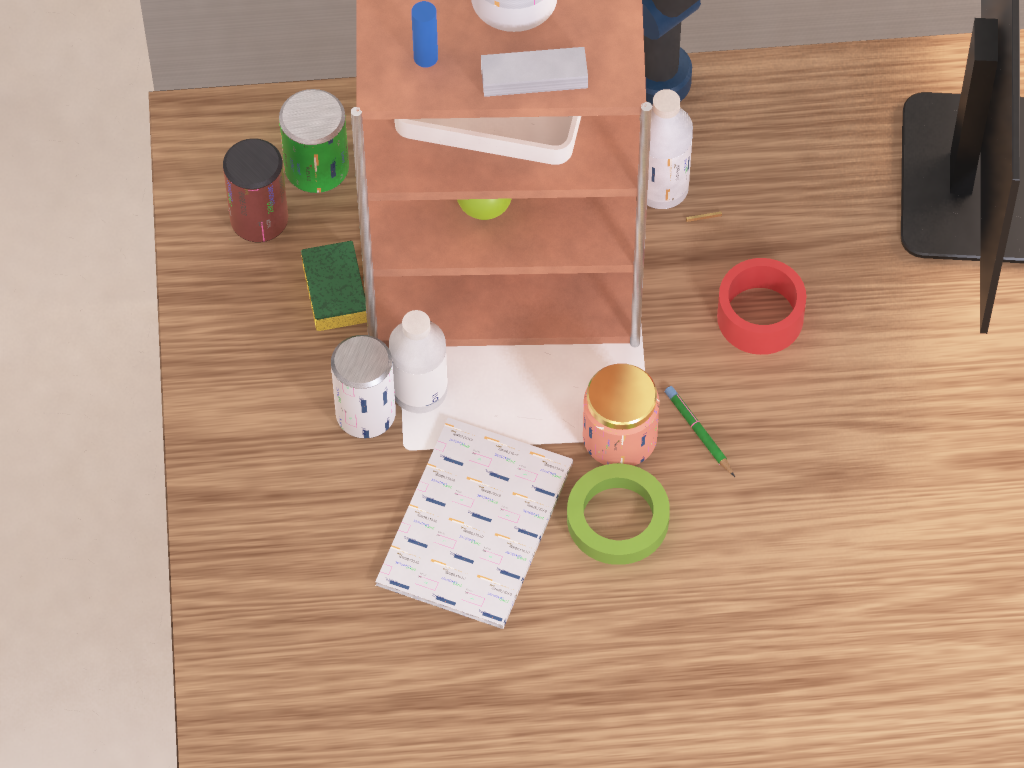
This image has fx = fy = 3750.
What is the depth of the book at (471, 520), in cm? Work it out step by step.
Actual span ≈ 14.7 cm
Endpoints: (413, 496), (536, 548)
Apparent span = √((536 − 413)² + (548 − 496)²) = 134 px
Distance = focal length × actual span ÷ apparent span = 3750 × 14.7 ÷ 134 = 411.4 cm
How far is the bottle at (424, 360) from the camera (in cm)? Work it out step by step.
Actual span ≈ 5.8 cm
Endpoints: (392, 362), (446, 360)
Apparent span = √((446 − 392)² + (362 − 360)²) = 54 px
Distance = focal length × actual span ÷ apparent span = 3750 × 5.8 ÷ 54 = 402.8 cm
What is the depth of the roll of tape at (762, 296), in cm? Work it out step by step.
Actual span ≈ 10.6 cm
Endpoints: (757, 353), (766, 258)
Apparent span = √((766 − 757)² + (353 − 258)²) = 95 px
Distance = focal length × actual span ÷ apparent span = 3750 × 10.6 ÷ 95 = 418.4 cm
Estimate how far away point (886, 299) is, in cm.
419.6
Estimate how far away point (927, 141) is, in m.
4.286
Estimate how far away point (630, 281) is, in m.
4.191
